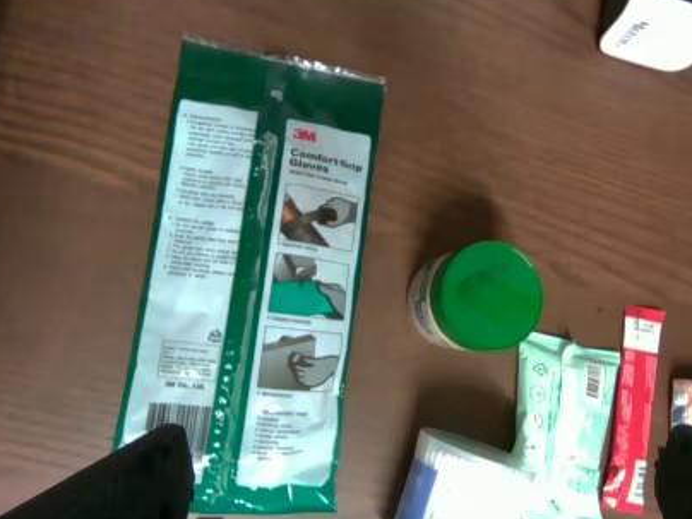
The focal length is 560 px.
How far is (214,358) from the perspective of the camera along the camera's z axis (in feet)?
1.195

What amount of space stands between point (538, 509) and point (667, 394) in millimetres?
147

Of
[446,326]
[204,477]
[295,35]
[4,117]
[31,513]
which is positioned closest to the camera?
[31,513]

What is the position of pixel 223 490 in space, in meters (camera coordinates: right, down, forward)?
(-0.074, 0.142, 0.354)

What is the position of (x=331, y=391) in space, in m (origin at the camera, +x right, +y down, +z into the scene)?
(-0.008, 0.087, 0.374)

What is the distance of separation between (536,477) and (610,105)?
0.996 ft

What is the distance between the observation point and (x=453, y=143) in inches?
16.48

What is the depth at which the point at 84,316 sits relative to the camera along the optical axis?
0.373 m

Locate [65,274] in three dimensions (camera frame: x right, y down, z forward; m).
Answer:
(-0.173, 0.010, 0.375)

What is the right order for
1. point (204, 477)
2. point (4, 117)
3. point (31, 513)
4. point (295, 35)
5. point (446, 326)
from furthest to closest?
point (295, 35) > point (4, 117) > point (204, 477) > point (446, 326) > point (31, 513)

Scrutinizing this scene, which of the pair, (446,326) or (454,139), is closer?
(446,326)

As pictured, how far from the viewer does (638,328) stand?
1.372 ft

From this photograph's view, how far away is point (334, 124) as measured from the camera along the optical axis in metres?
0.399

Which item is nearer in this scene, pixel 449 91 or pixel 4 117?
pixel 4 117

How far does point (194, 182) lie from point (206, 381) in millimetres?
128

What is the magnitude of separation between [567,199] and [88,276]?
0.347 metres

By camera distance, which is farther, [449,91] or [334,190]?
[449,91]

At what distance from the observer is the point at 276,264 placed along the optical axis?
37.3 centimetres

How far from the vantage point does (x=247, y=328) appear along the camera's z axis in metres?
0.368

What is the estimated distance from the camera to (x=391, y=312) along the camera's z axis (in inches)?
15.66

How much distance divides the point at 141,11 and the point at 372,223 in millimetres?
214

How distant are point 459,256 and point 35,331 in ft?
0.866

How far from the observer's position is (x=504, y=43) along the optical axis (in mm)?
434
